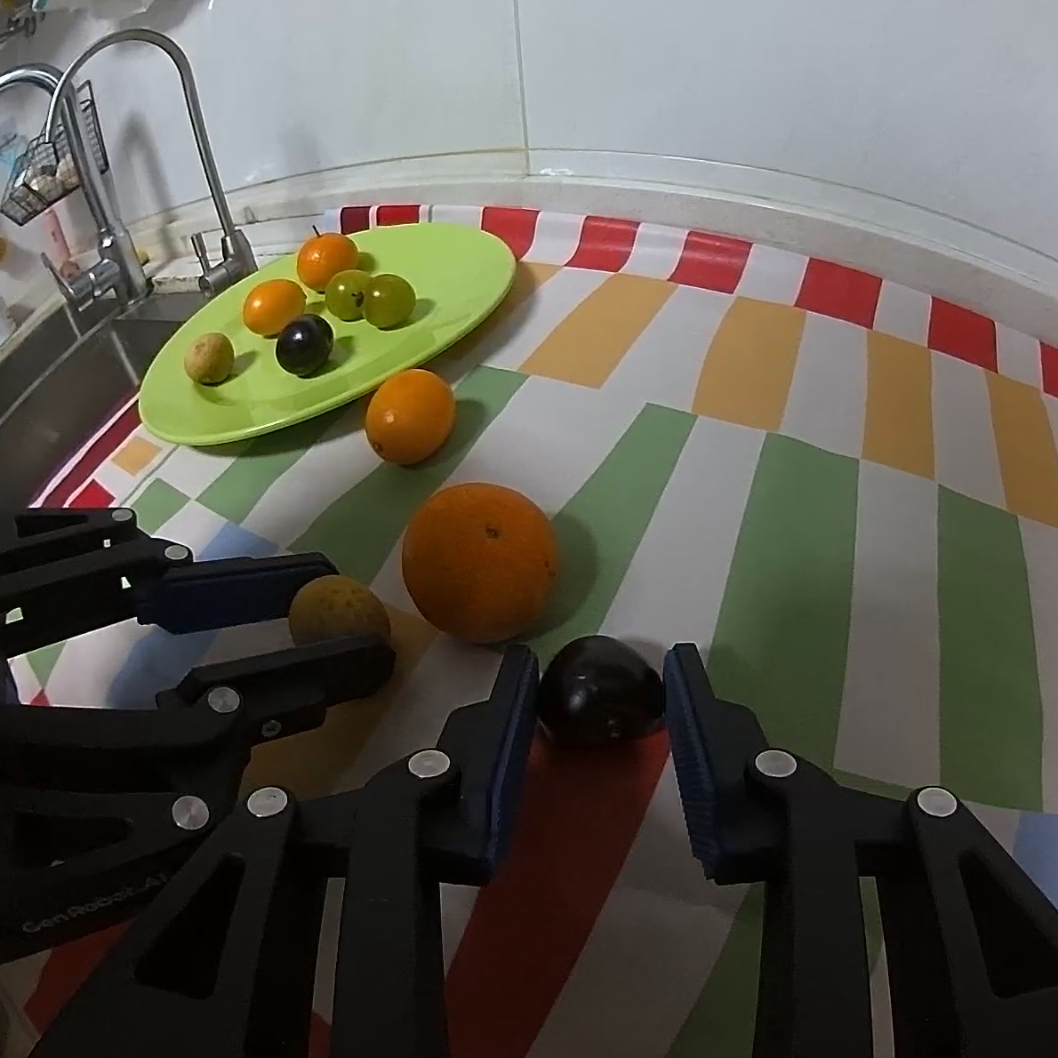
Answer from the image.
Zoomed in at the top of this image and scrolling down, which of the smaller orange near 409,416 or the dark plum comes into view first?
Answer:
the smaller orange
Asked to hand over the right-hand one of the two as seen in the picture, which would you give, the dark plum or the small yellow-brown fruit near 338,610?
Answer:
the dark plum
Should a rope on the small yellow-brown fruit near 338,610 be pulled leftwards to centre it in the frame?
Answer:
no
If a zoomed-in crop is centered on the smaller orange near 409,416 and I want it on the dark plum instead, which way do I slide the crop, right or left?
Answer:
right
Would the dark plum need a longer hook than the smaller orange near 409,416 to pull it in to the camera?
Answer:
no
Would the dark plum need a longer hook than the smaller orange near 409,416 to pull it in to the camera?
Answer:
no
